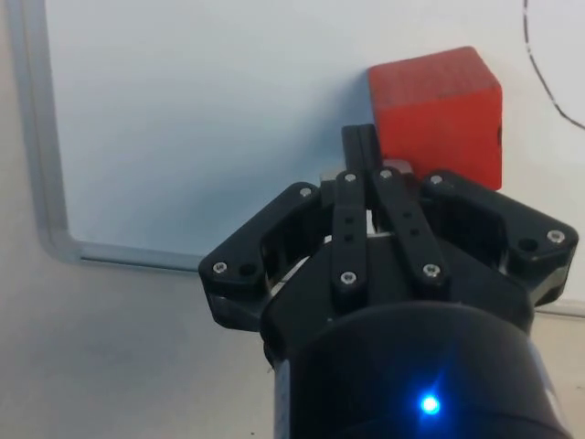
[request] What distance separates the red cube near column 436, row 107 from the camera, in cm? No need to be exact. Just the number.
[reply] 22
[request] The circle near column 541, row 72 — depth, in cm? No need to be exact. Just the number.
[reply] 27
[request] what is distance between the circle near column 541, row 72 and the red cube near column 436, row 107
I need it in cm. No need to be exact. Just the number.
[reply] 9
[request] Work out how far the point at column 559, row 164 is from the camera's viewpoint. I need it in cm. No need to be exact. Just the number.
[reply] 30
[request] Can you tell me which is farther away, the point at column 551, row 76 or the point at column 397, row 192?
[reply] point at column 551, row 76
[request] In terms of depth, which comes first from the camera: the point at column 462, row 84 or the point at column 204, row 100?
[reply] point at column 462, row 84
